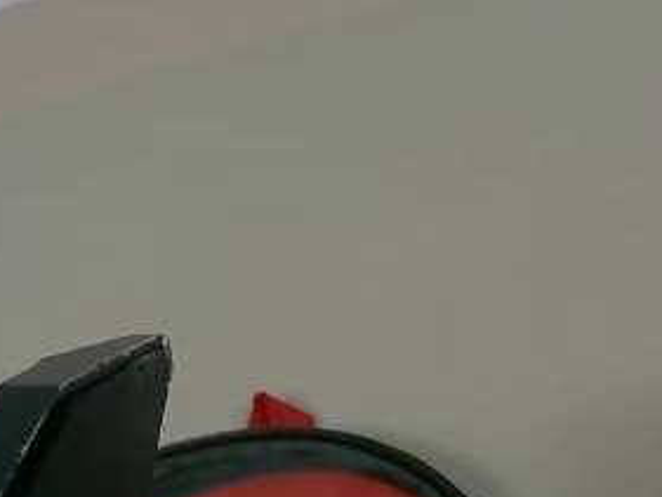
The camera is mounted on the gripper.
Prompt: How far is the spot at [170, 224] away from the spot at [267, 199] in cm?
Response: 4.0cm.

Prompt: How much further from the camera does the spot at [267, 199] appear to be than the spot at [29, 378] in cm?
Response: 27.4cm.

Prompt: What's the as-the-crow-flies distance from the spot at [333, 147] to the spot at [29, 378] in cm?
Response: 29.3cm.

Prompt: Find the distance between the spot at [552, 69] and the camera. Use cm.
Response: 35.9cm.

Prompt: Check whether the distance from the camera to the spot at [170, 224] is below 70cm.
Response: Yes.

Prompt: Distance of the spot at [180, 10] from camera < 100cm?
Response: Yes.

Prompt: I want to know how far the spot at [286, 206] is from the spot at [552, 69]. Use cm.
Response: 11.6cm.

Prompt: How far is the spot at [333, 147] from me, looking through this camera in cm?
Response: 36.6cm.

